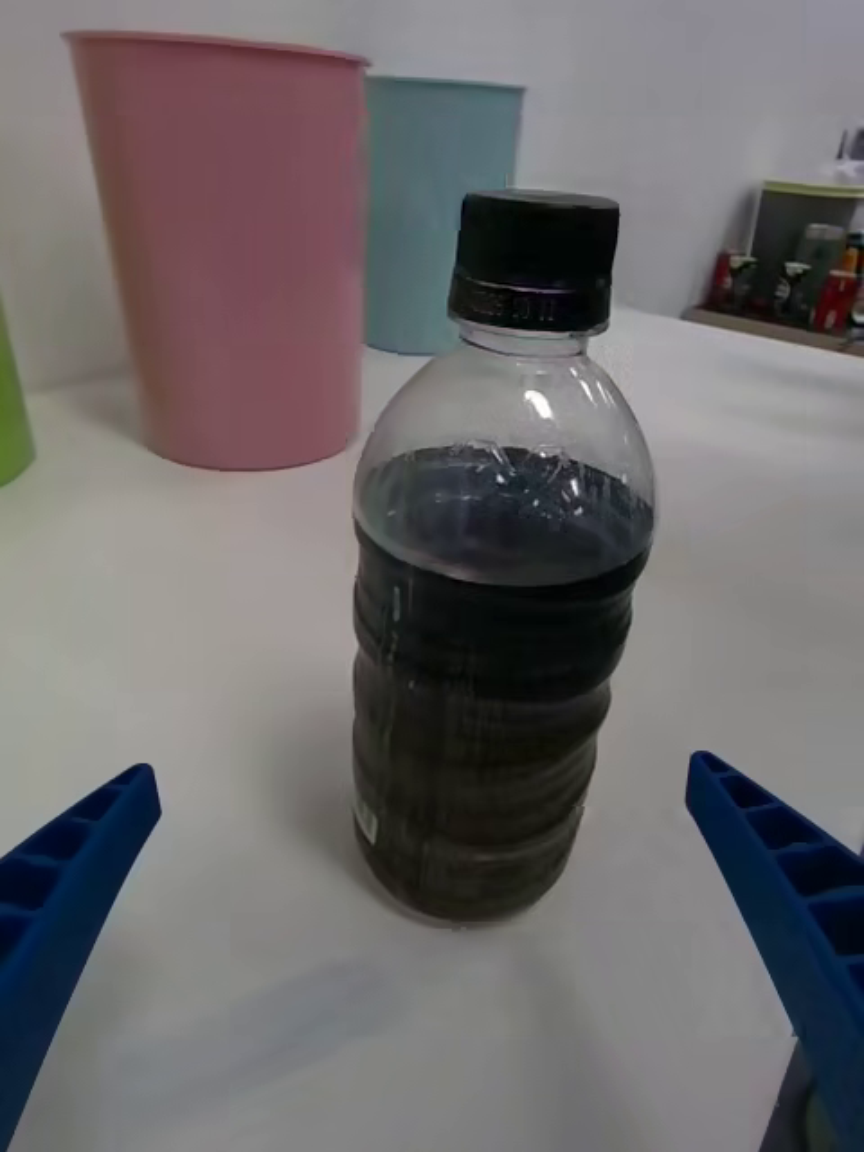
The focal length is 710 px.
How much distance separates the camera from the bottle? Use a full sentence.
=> The z-distance from the camera to the bottle is 13.9 cm.
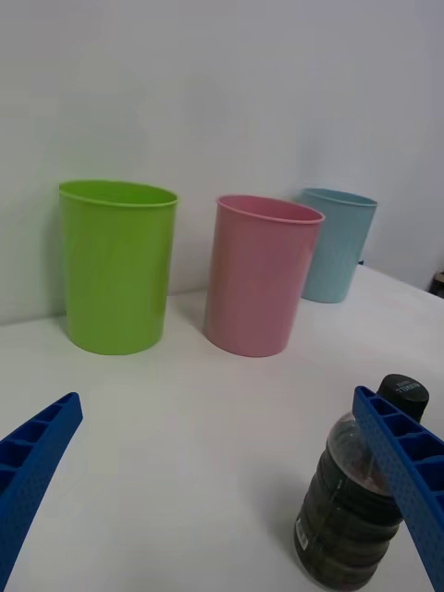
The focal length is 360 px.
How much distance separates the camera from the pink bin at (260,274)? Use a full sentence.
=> The z-distance from the camera to the pink bin at (260,274) is 52.3 cm.
